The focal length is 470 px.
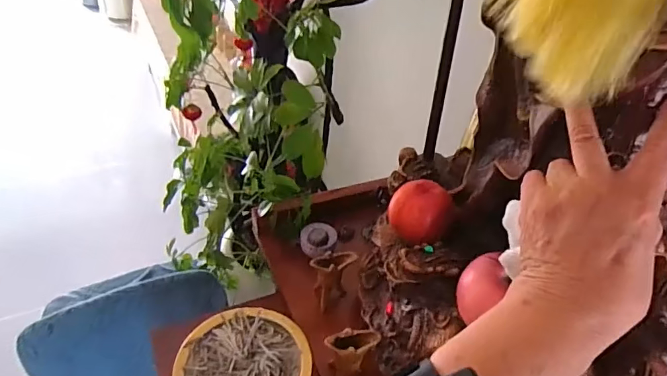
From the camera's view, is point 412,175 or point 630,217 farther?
point 412,175

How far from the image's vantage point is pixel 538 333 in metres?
0.27

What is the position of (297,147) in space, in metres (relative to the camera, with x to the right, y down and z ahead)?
(-0.054, -0.061, 0.702)

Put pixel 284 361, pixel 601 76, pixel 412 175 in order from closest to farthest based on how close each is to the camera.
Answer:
pixel 601 76 < pixel 284 361 < pixel 412 175

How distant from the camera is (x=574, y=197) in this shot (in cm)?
29.4

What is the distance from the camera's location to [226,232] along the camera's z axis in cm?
133.3

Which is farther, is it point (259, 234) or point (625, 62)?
point (259, 234)

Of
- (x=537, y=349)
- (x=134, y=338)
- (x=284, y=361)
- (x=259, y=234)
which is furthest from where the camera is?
(x=134, y=338)

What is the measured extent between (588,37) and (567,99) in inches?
1.69

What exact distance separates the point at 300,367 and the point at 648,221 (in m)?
0.37

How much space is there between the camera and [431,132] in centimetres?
64.3

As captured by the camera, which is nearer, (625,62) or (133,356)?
(625,62)

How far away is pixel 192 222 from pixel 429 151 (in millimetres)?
526

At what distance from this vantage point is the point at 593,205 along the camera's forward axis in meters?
0.29

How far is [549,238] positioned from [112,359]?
81.6 cm

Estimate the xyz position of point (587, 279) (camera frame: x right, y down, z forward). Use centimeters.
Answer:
(14.8, 5.4, 27.3)

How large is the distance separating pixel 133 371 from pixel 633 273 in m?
0.88

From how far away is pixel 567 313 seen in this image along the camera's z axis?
269 millimetres

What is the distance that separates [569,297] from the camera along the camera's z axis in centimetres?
27.1

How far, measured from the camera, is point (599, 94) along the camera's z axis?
30.4 cm

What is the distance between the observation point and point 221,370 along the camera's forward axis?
0.49 m

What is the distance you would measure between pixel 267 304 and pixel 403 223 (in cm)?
28.8

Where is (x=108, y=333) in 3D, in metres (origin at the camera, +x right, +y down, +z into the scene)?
(-0.383, 0.248, 0.794)
